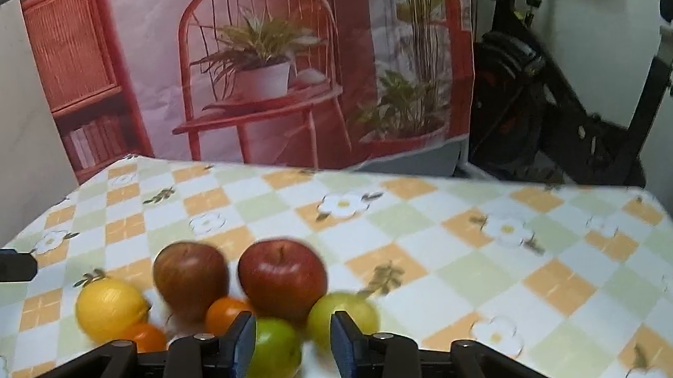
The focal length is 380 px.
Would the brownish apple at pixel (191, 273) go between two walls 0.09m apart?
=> Yes.
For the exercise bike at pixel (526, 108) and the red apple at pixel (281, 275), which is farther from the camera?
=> The exercise bike.
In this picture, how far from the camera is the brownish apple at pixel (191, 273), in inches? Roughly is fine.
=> 11in.
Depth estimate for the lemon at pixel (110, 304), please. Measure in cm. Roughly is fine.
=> 26cm.
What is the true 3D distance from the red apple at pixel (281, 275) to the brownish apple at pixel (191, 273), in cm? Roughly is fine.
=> 7cm.
